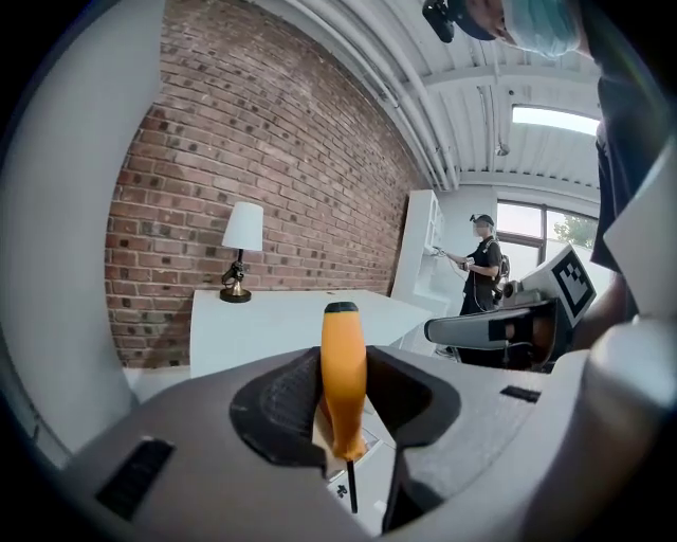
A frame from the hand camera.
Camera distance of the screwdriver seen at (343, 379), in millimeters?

The range from the camera to the screwdriver seen at (343, 379) is 89 mm.

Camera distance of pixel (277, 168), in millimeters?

The range from the camera to pixel (277, 168) is 714 mm.

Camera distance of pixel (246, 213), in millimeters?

The range from the camera to pixel (246, 213) is 536 mm.

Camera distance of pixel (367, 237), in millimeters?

The range from the camera to pixel (367, 237) is 1371 mm.

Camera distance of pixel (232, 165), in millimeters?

The range from the camera to pixel (232, 165) is 560 mm.

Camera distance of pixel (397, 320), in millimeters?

The range from the camera to pixel (397, 320) is 766 mm.

